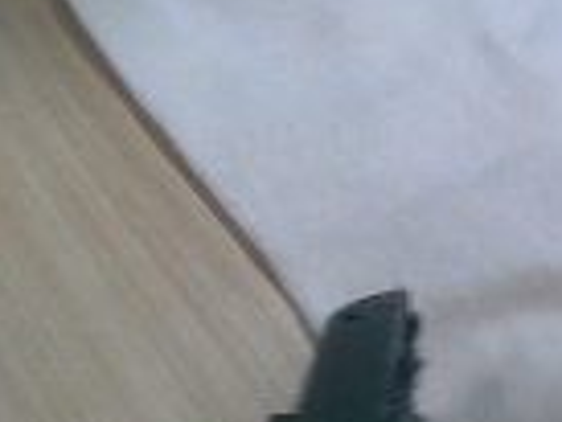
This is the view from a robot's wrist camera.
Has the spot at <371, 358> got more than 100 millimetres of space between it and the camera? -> no
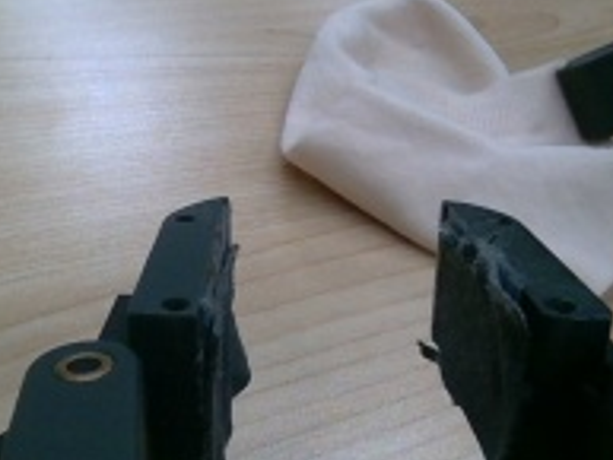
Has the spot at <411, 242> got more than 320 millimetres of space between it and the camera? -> no
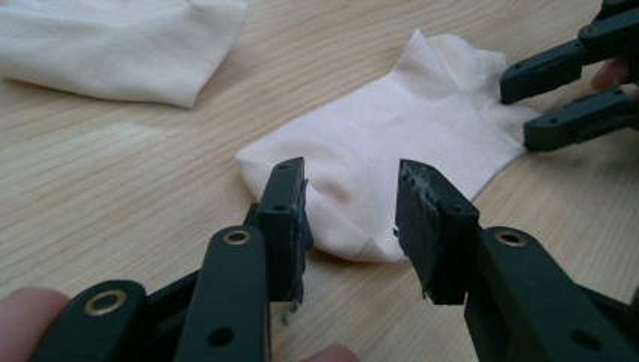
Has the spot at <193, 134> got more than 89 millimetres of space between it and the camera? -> yes
